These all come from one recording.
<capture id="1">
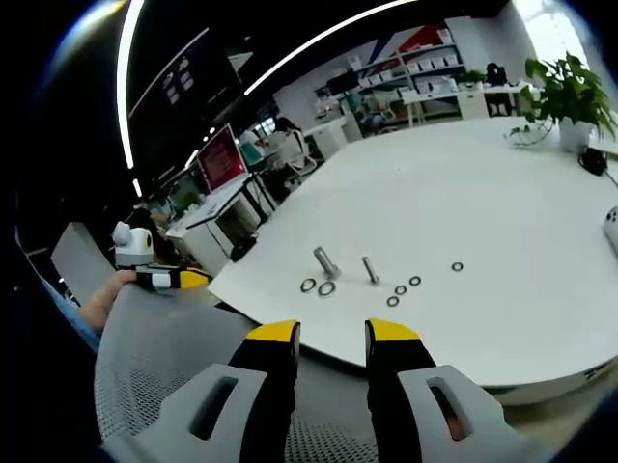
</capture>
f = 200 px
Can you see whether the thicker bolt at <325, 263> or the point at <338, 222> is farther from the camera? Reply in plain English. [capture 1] The point at <338, 222>.
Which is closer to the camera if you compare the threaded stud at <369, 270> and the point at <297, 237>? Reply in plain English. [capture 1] The threaded stud at <369, 270> is closer.
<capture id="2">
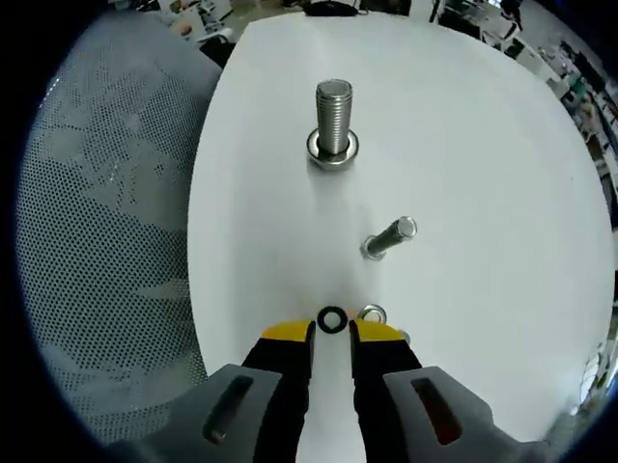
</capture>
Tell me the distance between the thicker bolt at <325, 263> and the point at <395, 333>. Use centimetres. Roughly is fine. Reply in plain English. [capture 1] 29 cm or so.
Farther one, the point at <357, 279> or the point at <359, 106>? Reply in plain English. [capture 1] The point at <359, 106> is further away.
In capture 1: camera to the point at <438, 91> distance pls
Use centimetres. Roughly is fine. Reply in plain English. 245 cm or so.
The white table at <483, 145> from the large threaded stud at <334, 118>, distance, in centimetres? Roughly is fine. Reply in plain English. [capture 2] Around 20 cm.
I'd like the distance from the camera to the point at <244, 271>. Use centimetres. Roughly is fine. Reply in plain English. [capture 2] Roughly 14 cm from the viewpoint.
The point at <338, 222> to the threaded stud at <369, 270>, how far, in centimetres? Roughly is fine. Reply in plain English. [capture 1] Approximately 24 cm.
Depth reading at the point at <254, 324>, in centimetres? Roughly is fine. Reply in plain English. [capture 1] The camera is 38 cm from the point at <254, 324>.
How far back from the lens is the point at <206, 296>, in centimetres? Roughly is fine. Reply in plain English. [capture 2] 13 cm from the camera.
